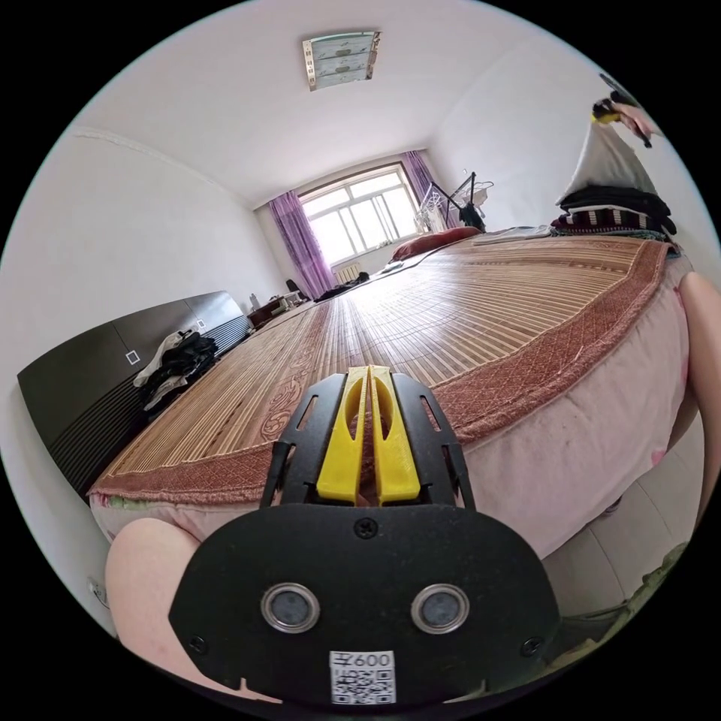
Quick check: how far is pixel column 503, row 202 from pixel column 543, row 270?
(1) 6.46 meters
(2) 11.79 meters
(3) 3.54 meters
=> (3) 3.54 meters
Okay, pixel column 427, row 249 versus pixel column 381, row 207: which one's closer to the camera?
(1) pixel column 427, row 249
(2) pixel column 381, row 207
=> (1) pixel column 427, row 249
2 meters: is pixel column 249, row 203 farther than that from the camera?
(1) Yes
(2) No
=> (1) Yes
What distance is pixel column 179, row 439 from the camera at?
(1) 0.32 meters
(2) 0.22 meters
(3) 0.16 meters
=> (1) 0.32 meters
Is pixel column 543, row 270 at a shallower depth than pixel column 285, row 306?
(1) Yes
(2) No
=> (1) Yes
